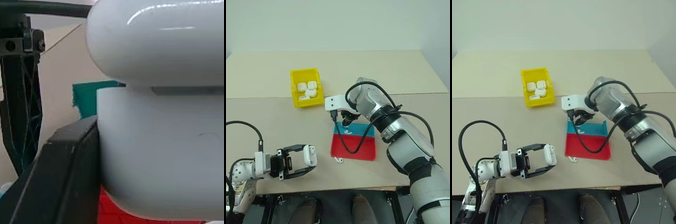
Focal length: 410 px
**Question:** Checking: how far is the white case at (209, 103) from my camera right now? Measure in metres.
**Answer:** 0.084

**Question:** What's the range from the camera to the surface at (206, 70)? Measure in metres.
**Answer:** 0.074

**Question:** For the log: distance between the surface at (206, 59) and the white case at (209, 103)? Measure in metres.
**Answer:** 0.014

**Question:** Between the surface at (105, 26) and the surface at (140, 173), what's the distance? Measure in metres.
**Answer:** 0.032

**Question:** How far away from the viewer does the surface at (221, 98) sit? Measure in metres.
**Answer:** 0.083

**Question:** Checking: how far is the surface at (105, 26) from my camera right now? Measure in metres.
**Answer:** 0.076

